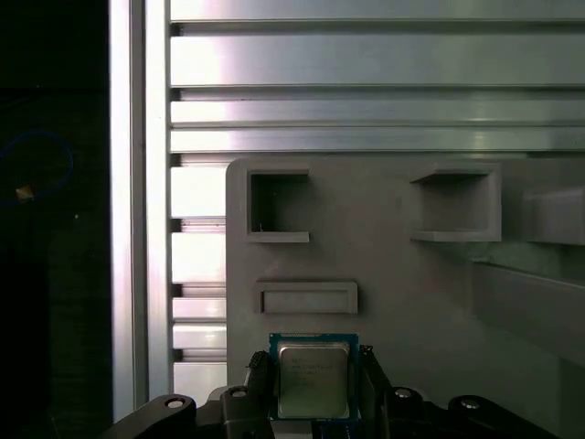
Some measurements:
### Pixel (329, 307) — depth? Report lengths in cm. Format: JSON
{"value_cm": 20.4}

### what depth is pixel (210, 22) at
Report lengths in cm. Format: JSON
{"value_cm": 22.0}

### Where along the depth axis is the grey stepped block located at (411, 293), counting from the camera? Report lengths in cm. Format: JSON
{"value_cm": 21.4}

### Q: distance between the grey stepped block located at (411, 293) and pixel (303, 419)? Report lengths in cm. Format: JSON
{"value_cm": 10.6}

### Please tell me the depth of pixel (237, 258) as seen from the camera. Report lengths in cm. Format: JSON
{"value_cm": 21.5}

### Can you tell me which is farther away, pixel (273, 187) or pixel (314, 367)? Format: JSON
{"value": "pixel (273, 187)"}

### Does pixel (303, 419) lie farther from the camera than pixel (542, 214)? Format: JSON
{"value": false}

